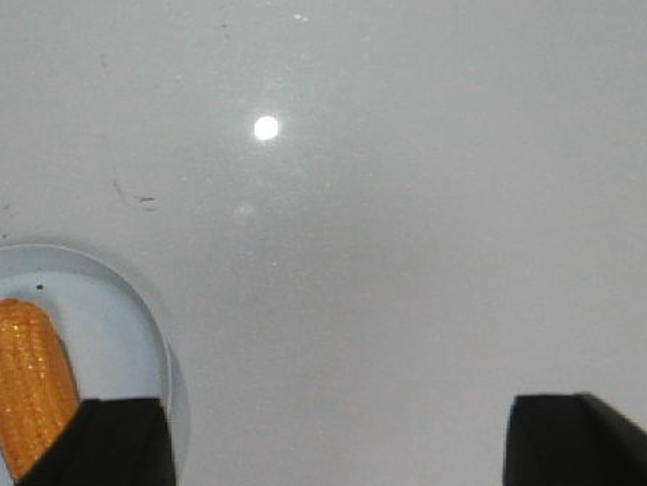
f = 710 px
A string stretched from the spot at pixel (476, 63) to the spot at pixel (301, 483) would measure 28.6cm.
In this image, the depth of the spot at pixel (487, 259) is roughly 43.3cm.
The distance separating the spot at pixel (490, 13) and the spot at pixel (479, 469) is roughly 29.3cm.
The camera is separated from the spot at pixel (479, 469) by 39.7cm.
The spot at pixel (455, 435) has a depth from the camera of 40.3cm.
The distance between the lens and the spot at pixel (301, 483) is 40.0cm.
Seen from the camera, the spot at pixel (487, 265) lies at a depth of 43.2cm.
